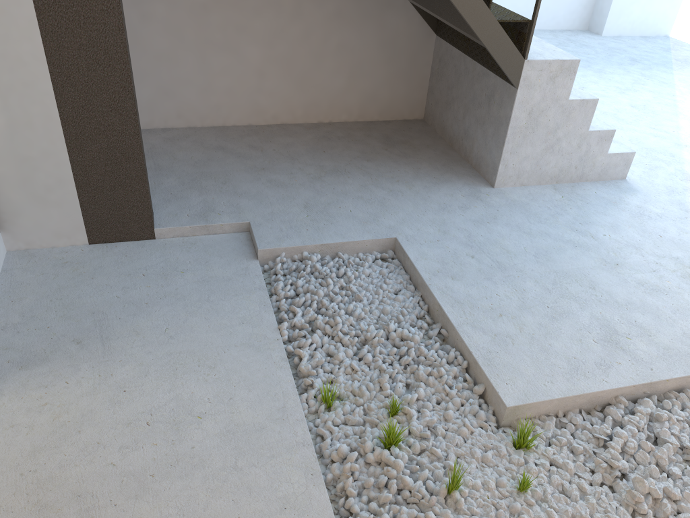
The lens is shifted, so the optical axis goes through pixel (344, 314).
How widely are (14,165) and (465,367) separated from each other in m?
2.10

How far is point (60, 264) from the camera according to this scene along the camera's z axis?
9.01 ft

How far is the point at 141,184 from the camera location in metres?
2.78

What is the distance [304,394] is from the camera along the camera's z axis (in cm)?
221

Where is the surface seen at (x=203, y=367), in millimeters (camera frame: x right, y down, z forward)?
(-543, 199, 2276)

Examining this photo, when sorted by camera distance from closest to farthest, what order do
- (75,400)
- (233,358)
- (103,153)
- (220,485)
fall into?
(220,485) → (75,400) → (233,358) → (103,153)

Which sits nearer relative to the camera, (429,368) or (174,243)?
(429,368)

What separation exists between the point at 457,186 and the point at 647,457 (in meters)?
1.97

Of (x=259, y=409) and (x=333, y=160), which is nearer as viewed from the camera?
(x=259, y=409)

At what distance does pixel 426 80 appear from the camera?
13.9ft

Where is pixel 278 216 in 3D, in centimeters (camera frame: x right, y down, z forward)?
(-35, -52, 311)

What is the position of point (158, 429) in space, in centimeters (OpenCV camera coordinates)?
(-63, 39, 202)

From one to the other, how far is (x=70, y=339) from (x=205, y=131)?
2.08m

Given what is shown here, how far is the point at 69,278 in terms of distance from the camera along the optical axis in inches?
105

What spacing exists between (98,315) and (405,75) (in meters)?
2.79

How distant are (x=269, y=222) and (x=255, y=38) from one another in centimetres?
147

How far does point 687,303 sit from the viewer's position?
8.95ft

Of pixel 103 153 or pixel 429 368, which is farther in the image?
pixel 103 153

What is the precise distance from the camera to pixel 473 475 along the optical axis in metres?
1.99

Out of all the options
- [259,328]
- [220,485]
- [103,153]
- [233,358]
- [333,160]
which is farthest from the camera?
[333,160]

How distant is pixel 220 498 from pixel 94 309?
44.0 inches

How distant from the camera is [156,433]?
6.59 ft

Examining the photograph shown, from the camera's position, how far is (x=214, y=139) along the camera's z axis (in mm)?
3852
